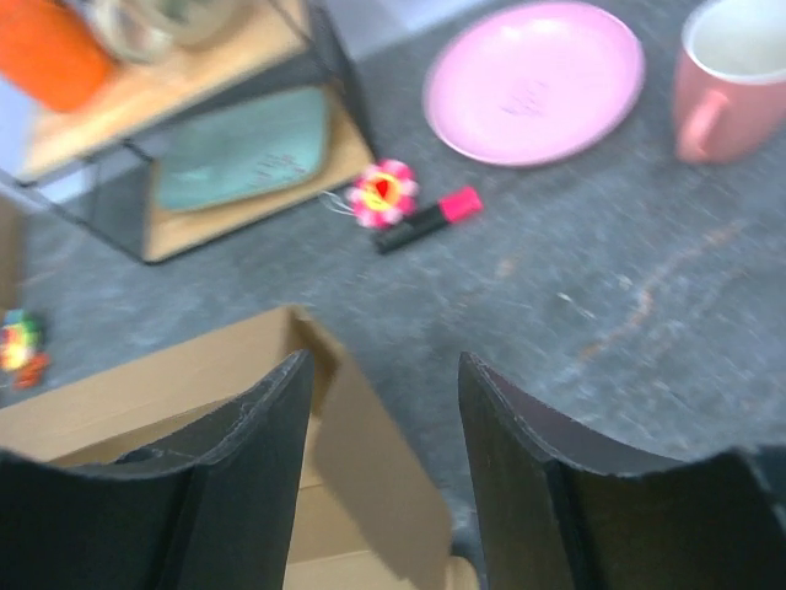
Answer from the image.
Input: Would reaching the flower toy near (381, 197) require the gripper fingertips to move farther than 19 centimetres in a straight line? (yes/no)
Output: Yes
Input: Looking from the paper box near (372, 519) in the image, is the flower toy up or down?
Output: Up
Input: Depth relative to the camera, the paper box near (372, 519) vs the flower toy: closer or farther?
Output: Closer
